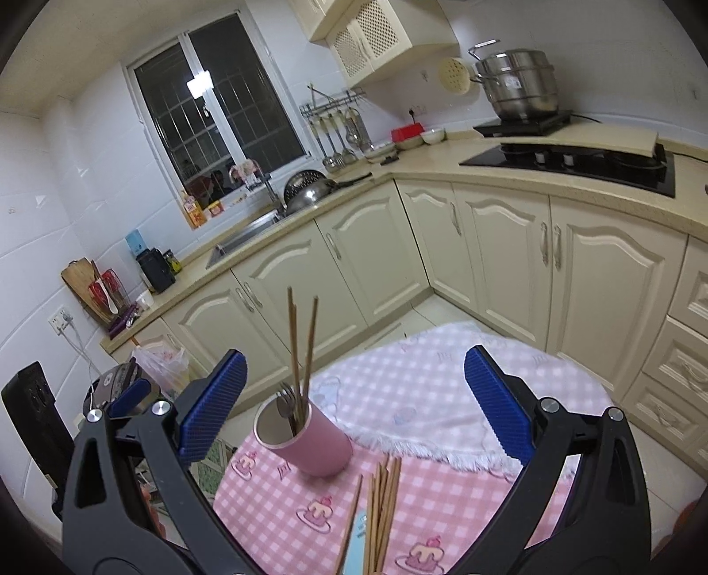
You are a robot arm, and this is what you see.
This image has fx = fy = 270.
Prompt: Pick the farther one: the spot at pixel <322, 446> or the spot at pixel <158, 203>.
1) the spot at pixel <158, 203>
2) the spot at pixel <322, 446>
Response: 1

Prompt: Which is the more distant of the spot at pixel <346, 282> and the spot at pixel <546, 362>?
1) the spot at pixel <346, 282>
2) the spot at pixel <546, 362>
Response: 1

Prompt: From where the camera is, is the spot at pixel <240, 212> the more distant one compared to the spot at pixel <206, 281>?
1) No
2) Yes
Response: 2

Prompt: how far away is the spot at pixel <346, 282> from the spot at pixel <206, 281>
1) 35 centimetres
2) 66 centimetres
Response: 2

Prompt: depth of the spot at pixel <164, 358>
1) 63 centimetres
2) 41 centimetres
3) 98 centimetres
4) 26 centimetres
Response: 3

